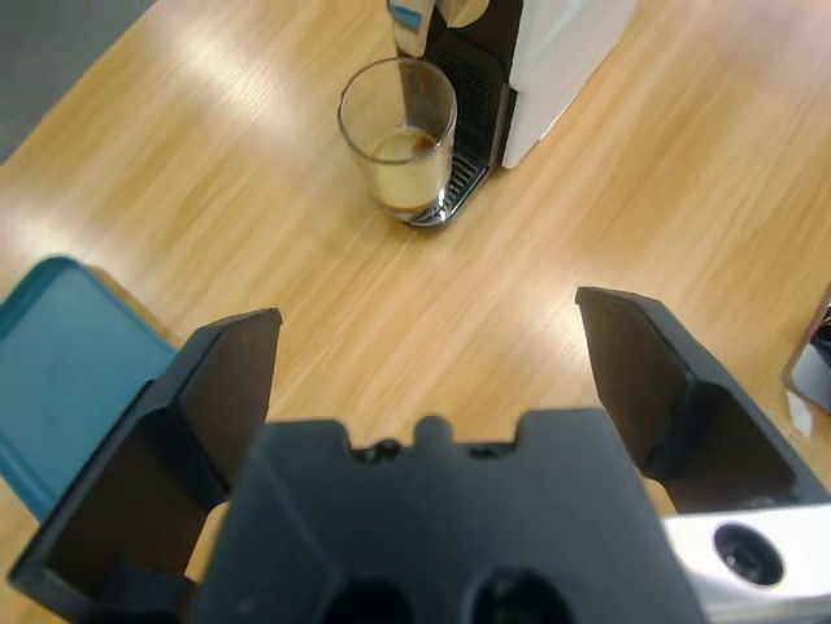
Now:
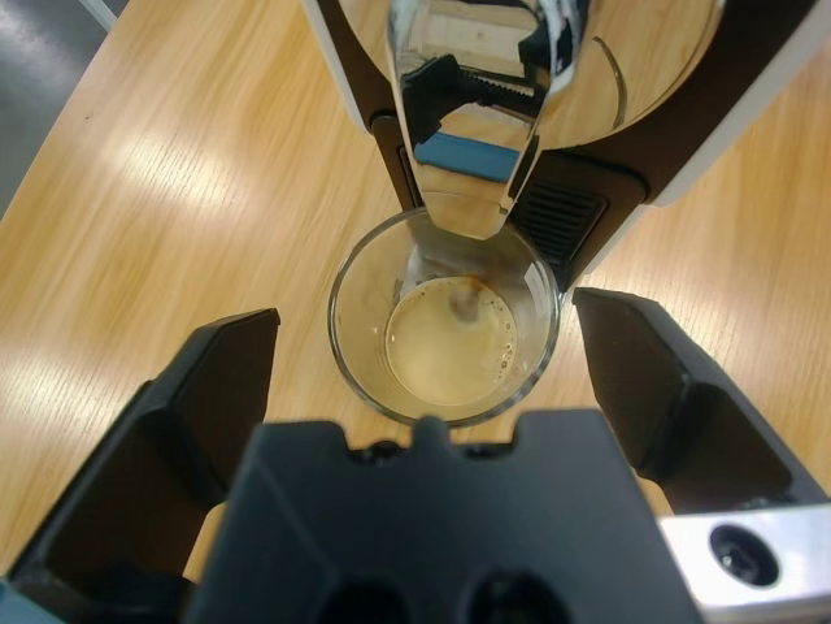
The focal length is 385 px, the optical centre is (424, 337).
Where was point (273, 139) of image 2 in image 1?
[334, 31]
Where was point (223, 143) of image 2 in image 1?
[299, 24]
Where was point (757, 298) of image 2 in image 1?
[608, 216]
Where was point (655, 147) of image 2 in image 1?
[499, 43]
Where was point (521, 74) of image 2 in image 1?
out of view
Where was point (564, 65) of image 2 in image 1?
out of view
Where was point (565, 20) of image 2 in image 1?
out of view
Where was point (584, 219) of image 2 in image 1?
[482, 92]
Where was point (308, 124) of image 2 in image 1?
[361, 27]
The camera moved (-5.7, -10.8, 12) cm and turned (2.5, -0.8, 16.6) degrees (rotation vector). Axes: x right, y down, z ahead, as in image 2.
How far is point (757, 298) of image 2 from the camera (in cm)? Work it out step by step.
Same point in image 1: (608, 216)
Lens distortion: small
With the camera's turn undone = (608, 216) rotated by (-2.5, 0.8, -16.6) degrees = (572, 186)
Shift in x = 572 − 757 = -185 px
Pixels from centre = 572 − 424 = 148 px
Depth = (focal length × move right − pixels from centre × move ahead) / shift = (385 × (-5.7) − 148 × 12) / (-185) = (-2194.5 − 1776) / (-185) = -3970.5 / (-185) = 21.5 cm
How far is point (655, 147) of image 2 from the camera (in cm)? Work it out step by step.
Same point in image 1: (499, 43)
Lens distortion: small
With the camera's turn undone = (499, 43) rotated by (-2.5, 0.8, -16.6) degrees = (420, 59)
Shift in x = 420 − 655 = -235 px
Pixels from centre = 420 − 424 = -4 px
Depth = (focal length × move right − pixels from centre × move ahead) / shift = (385 × (-5.7) − (-4) × 12) / (-235) = (-2194.5 − (-48)) / (-235) = -2146.5 / (-235) = 9.1 cm
